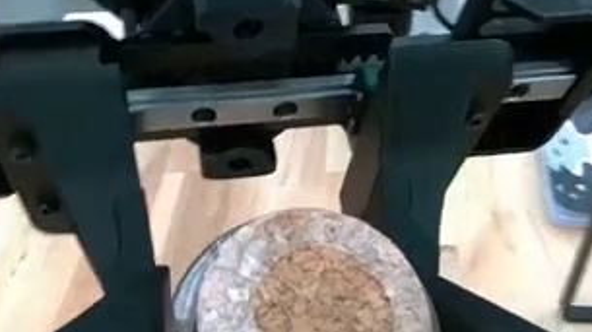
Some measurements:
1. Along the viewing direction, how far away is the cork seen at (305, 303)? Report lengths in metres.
0.081 metres
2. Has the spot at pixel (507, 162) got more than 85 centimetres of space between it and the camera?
no
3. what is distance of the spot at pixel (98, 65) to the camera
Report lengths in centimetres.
12.4 centimetres
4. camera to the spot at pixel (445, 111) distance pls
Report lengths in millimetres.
135 millimetres
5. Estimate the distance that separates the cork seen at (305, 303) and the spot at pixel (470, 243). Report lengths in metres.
0.379 metres
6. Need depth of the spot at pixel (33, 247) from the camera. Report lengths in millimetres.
456 millimetres
